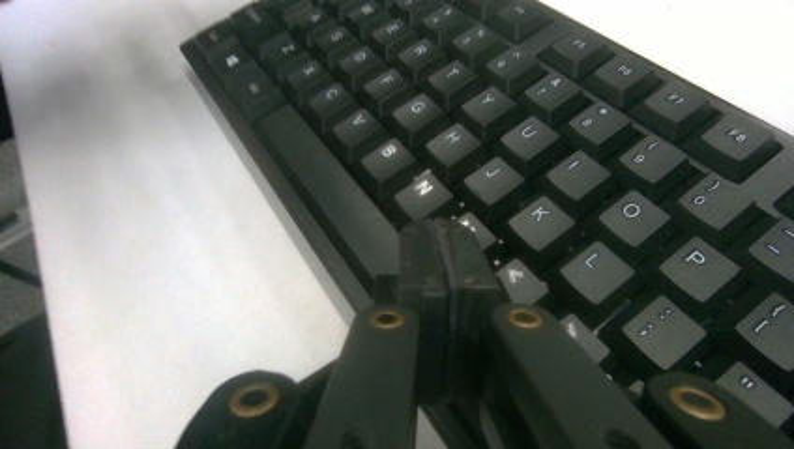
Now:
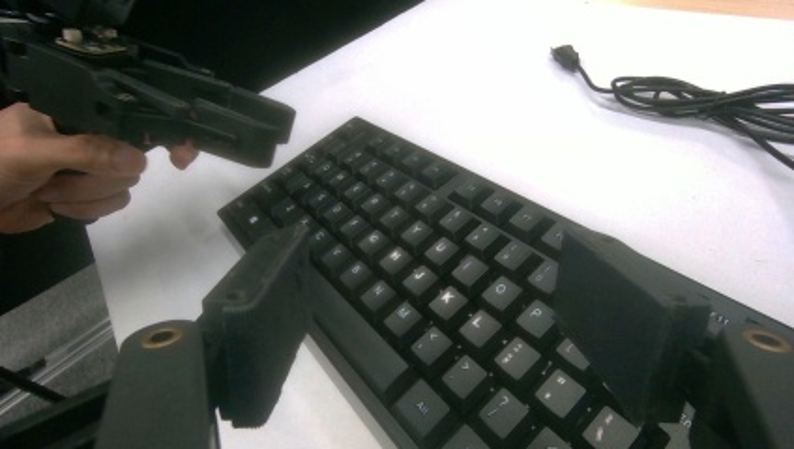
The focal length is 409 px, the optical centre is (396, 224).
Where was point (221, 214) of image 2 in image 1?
[186, 50]
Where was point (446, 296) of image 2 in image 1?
[539, 211]
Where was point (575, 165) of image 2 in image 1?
[724, 33]
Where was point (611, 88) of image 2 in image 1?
out of view
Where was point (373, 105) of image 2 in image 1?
out of view
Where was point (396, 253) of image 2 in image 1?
[454, 133]
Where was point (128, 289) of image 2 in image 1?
[52, 144]
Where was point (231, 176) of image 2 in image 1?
[203, 1]
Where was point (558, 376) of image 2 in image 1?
[739, 372]
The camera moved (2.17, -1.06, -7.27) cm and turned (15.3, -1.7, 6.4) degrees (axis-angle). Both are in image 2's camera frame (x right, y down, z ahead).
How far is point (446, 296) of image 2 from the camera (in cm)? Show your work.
Match in image 1: (539, 211)
Lens distortion: small
Without the rotation = (539, 211) rotated by (-15.3, 1.7, -6.4) degrees = (560, 305)
Parallax in x = 560 − 446 = 114 px
Pixels from centre = 560 − 396 = 164 px
Depth = (focal length × move right − pixels from centre × move ahead) ÷ parallax = (409 × 2.17 − 164 × (-7.27)) ÷ 114 = (887.53 − (-1192.28)) ÷ 114 = 2079.81 ÷ 114 = 18.2 cm
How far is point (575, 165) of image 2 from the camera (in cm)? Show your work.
Match in image 1: (724, 33)
Lens distortion: small
Without the rotation = (724, 33) rotated by (-15.3, 1.7, -6.4) degrees = (697, 119)
Parallax in x = 697 − 575 = 122 px
Pixels from centre = 697 − 396 = 301 px
Depth = (focal length × move right − pixels from centre × move ahead) ÷ parallax = (409 × 2.17 − 301 × (-7.27)) ÷ 122 = (887.53 − (-2188.27)) ÷ 122 = 3075.8 ÷ 122 = 25.2 cm
